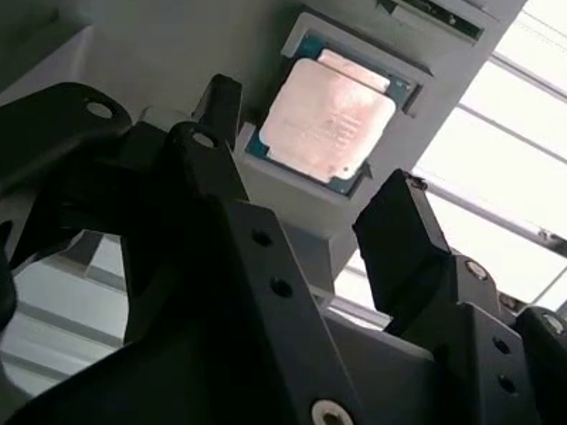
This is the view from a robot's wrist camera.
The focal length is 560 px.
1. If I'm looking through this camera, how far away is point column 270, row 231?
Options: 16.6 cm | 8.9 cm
8.9 cm
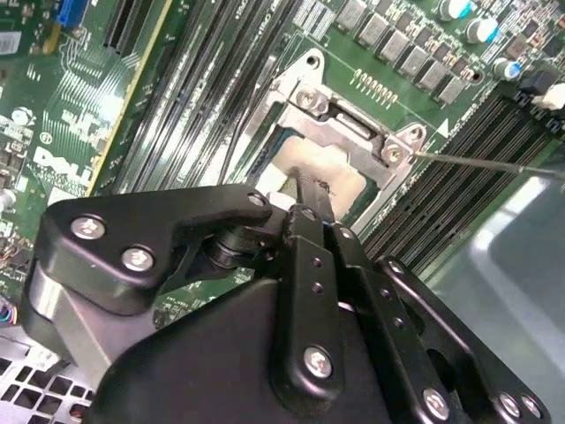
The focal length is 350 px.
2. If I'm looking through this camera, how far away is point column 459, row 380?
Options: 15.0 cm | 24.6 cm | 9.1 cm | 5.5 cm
9.1 cm
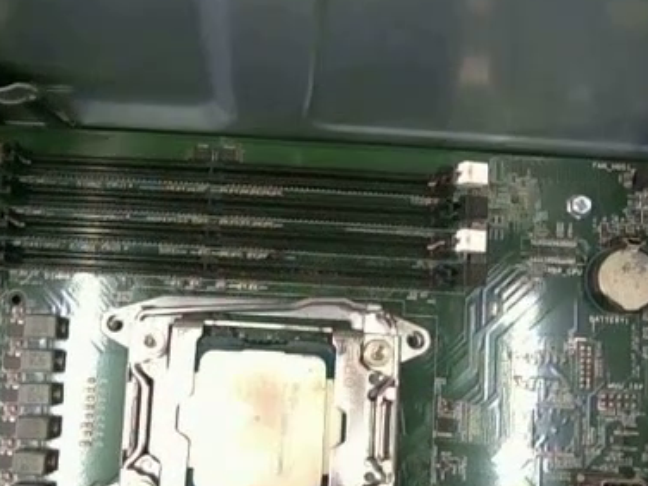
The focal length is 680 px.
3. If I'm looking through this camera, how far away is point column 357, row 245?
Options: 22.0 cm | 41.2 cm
22.0 cm
